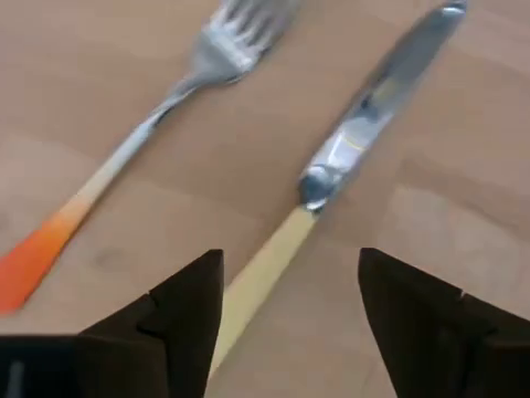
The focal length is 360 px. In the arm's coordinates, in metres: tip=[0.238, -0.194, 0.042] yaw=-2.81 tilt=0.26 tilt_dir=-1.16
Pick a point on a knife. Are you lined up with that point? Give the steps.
Knife: pixel (343, 144)
Going straight down, the gripper lands at: (281, 231)
Gap right in the picture: about 0.026 m
Gap up in the picture: about 0.039 m
Picture right, in the arm's axes = (cos(yaw), sin(yaw)) = (cos(-2.81), sin(-2.81)) = (-0.946, -0.326)
Picture up, in the arm's axes = (-sin(yaw), cos(yaw)) = (0.326, -0.946)
Move = gap right * picture right + gap up * picture up = 0.026 * (-0.946, -0.326) + 0.039 * (0.326, -0.946) = (-0.012, -0.045) m
Target = tip + move = (0.238, -0.194) + (-0.012, -0.045) = (0.226, -0.239) m
Distance to move = sqrt((-0.012)^2 + (-0.045)^2) = 0.047 m
Lined up (within 0.02 m)? 0.047 >= 0.02, so no
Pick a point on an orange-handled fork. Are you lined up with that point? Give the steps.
Orange-handled fork: pixel (126, 155)
Going straight down, the gripper lands at: (281, 231)
Gap right in the picture: about -0.067 m
Gap up in the picture: about 0.034 m
Picture right, in the arm's axes = (cos(yaw), sin(yaw)) = (cos(-2.81), sin(-2.81)) = (-0.946, -0.326)
Picture up, in the arm's axes = (-sin(yaw), cos(yaw)) = (0.326, -0.946)
Move = gap right * picture right + gap up * picture up = -0.067 * (-0.946, -0.326) + 0.034 * (0.326, -0.946) = (0.074, -0.010) m
Target = tip + move = (0.238, -0.194) + (0.074, -0.010) = (0.312, -0.204) m
Distance to move = sqrt(0.074^2 + (-0.010)^2) = 0.075 m
Lined up (within 0.02 m)? 0.075 >= 0.02, so no
